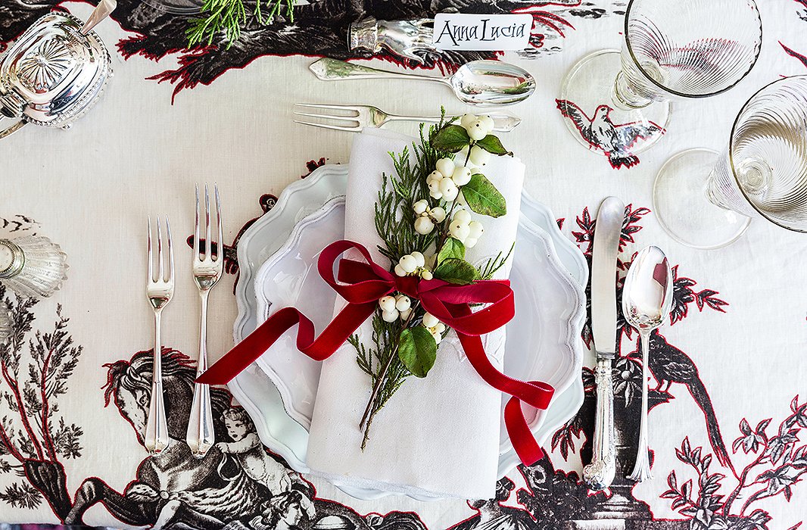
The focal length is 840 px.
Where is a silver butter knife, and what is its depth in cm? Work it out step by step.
Position in the image: (604, 340)
Endpoints: (599, 490), (609, 197)
Size in the image = √((609 - 599)² + (490 - 197)²) = 293 px
Actual size ≈ 22.9 cm
Depth = focal length · actual size / size in the image = 840 · 22.9 / 293 = 65.7 cm
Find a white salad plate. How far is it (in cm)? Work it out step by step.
Position in the image: (300, 286)
Endpoints: (239, 306), (583, 320)
Size in the image = √((583 - 239)² + (320 - 306)²) = 344 px
Actual size ≈ 26.1 cm
Depth = focal length · actual size / size in the image = 840 · 26.1 / 344 = 63.7 cm
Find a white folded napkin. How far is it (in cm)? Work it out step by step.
Position in the image: (430, 406)
Endpoints: (411, 138), (411, 494)
Size in the image = 494 - 138 = 356 px
Actual size ≈ 25.8 cm
Depth = focal length · actual size / size in the image = 840 · 25.8 / 356 = 60.9 cm
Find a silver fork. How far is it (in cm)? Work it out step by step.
Position in the image: (204, 285)
Endpoints: (199, 457), (207, 186)
Size in the image = √((207 - 199)² + (457 - 186)²) = 271 px
Actual size ≈ 20.8 cm
Depth = focal length · actual size / size in the image = 840 · 20.8 / 271 = 64.5 cm
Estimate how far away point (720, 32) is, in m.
0.649
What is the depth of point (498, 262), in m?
0.613
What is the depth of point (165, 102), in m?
0.673
